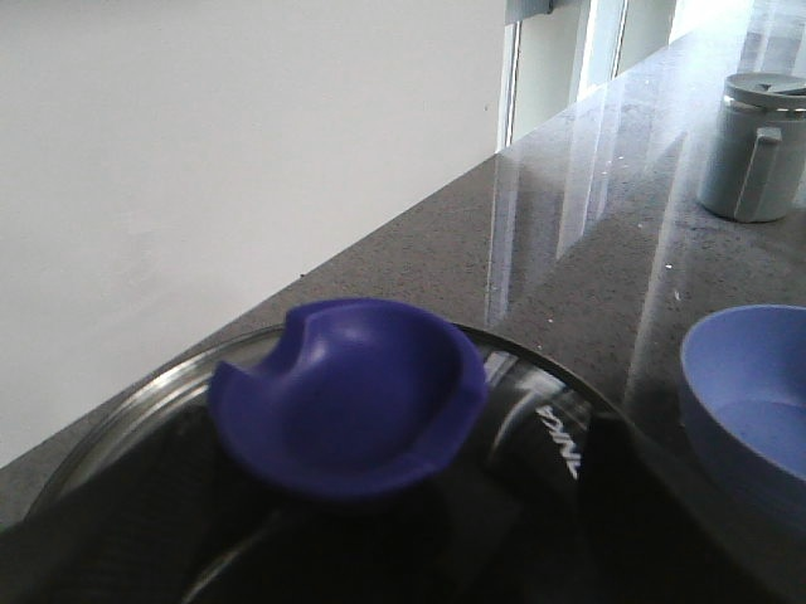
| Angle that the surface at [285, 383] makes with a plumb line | 78° |
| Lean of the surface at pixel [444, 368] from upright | 74° |
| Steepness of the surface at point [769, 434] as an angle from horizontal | 4° |
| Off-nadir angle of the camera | 55° |
